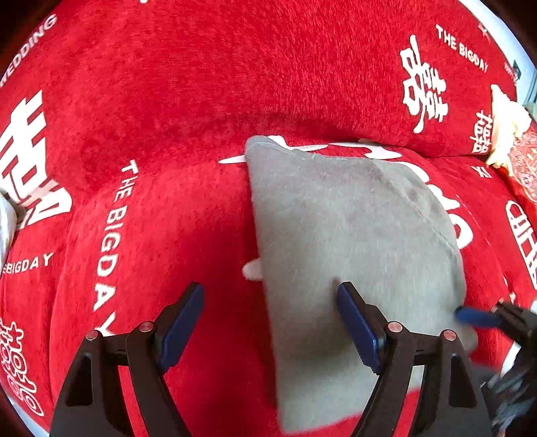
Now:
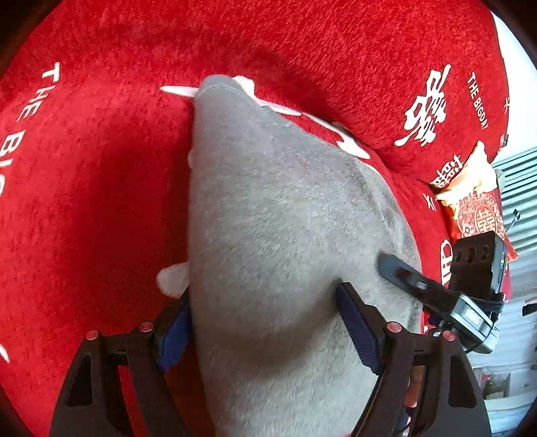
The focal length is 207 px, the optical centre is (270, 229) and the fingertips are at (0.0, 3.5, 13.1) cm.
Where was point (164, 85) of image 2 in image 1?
[220, 159]
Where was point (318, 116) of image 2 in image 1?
[344, 141]
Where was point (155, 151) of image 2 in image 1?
[229, 200]
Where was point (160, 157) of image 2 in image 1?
[233, 202]
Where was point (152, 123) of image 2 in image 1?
[221, 185]
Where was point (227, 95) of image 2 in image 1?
[262, 153]
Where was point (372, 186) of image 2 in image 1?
[391, 175]
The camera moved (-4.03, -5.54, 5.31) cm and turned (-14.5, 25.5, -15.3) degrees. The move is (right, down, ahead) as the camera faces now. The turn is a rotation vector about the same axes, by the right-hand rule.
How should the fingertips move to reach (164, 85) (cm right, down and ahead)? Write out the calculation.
Same point in image 1: (220, 159)
Lens distortion: too large to triangulate
Depth by eye ≈ 15.5 cm
Right of the camera ≈ -11.0 cm
Down from the camera ≈ -14.9 cm
Offset = (right, down, depth) - fingertips = (-11.0, -14.9, 15.5) - (0.0, 3.5, 13.1) = (-11.0, -18.4, 2.4) cm
Between the fingers? no
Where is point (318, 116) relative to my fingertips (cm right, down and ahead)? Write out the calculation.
Same point in image 1: (344, 141)
Lens distortion: too large to triangulate
Depth by eye ≈ 27.9 cm
Right of the camera ≈ 7.4 cm
Down from the camera ≈ -17.3 cm
Offset = (right, down, depth) - fingertips = (7.4, -17.3, 27.9) - (0.0, 3.5, 13.1) = (7.4, -20.8, 14.8) cm
Between the fingers? no
